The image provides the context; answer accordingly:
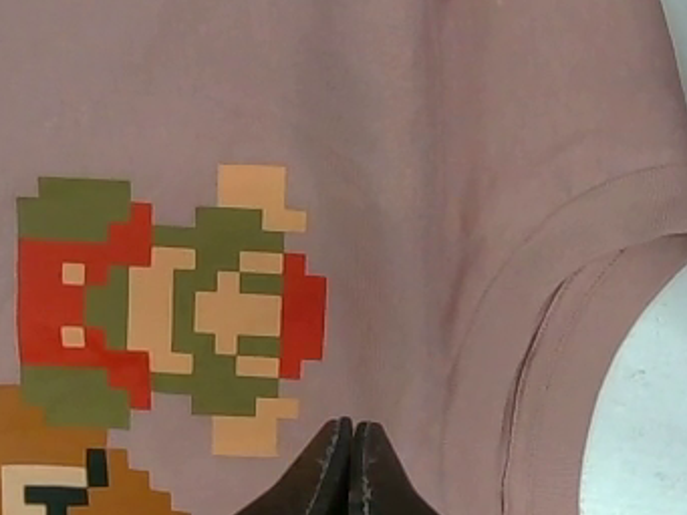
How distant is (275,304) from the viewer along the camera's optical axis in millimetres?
261

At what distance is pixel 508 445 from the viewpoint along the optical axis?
26.2 cm

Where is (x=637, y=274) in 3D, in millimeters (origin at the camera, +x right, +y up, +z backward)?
(98, -6, -259)

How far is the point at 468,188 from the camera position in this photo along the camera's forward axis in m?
0.26

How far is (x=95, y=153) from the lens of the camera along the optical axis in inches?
10.22

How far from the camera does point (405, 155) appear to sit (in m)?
0.26

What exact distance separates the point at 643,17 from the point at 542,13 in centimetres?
3.3

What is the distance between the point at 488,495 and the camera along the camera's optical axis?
262 mm

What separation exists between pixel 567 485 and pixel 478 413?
41 mm

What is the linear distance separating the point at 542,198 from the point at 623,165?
0.091ft

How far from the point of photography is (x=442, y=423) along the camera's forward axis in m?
0.26

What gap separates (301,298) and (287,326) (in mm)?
10

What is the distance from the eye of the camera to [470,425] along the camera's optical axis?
0.857 ft

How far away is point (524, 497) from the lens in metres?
0.26

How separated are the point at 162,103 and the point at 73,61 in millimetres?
30

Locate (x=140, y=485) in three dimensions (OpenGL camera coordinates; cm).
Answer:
(-6.9, -7.7, -26.3)

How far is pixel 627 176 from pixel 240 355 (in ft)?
0.46

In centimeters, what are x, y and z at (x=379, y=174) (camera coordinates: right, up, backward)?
(1.2, 2.6, -25.9)
